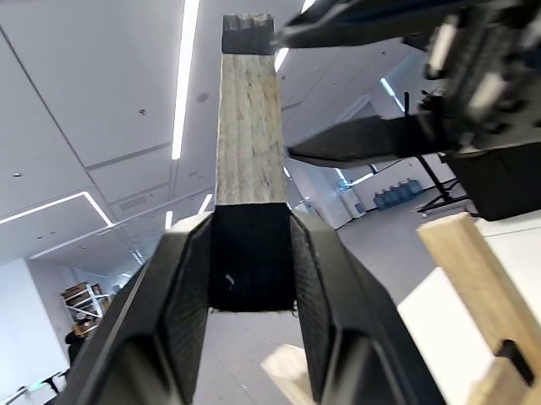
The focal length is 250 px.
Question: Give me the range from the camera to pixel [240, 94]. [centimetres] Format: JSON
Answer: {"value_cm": 12}

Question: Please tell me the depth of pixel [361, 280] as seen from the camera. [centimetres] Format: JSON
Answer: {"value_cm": 6}

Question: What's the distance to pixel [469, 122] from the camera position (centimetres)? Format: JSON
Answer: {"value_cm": 13}

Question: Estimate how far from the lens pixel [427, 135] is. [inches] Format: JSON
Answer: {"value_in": 6}

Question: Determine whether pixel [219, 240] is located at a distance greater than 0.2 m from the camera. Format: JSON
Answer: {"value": false}

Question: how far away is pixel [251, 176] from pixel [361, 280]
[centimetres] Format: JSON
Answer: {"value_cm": 6}

